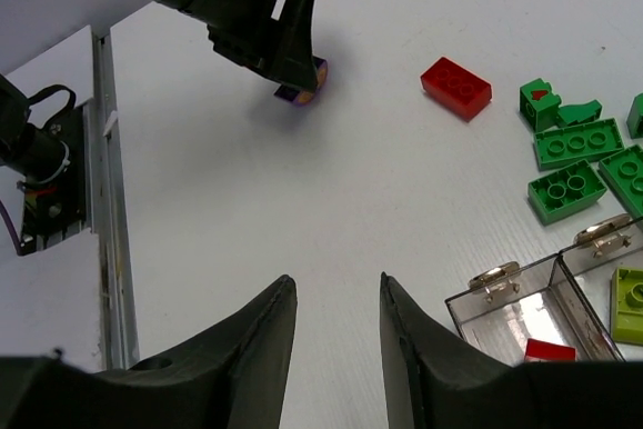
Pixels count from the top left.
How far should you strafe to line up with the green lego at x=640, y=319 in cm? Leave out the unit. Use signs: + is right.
19.5
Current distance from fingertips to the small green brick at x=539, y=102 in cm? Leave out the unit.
29.8
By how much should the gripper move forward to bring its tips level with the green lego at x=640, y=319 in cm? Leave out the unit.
5.8
